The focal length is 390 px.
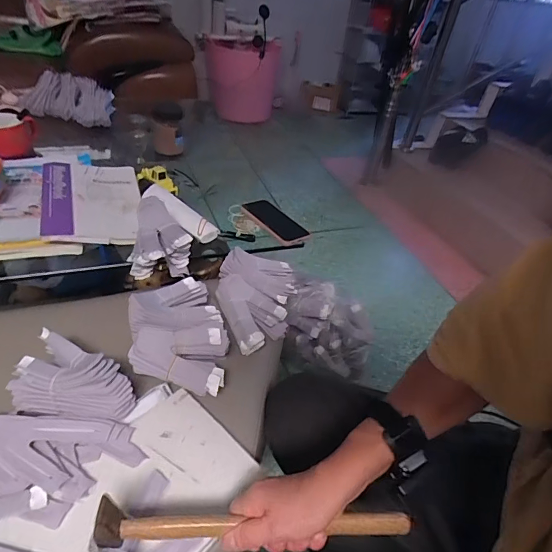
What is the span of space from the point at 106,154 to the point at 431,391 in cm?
125.1

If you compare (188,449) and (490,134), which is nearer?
(188,449)

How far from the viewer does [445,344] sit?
0.365m

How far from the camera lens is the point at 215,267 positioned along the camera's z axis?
0.865 m

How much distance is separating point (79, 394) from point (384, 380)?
812 millimetres

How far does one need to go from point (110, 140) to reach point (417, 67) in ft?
4.073

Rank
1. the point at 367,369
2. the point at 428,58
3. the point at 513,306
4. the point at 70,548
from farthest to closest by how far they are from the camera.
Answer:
the point at 428,58 → the point at 367,369 → the point at 70,548 → the point at 513,306

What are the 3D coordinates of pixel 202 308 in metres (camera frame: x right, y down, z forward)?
(-0.110, 0.049, 0.590)

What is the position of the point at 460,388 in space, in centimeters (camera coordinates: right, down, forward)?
(16.8, 10.2, 35.8)

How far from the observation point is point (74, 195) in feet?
2.437

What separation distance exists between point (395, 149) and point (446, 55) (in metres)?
0.466

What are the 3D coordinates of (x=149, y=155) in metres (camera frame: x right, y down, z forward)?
(-0.411, -0.394, 1.282)

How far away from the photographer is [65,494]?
0.409 meters

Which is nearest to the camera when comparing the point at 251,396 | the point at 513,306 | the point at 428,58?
the point at 513,306

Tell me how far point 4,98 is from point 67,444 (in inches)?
34.95

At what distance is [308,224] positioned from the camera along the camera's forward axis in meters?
1.604

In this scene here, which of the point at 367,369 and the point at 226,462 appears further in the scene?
the point at 367,369

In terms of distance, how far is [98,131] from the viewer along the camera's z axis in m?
1.196

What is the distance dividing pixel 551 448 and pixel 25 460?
0.546 m

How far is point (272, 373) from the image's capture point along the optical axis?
0.639m

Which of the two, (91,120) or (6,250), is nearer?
(6,250)

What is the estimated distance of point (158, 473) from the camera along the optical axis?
443 millimetres

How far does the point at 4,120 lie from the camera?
0.870 m
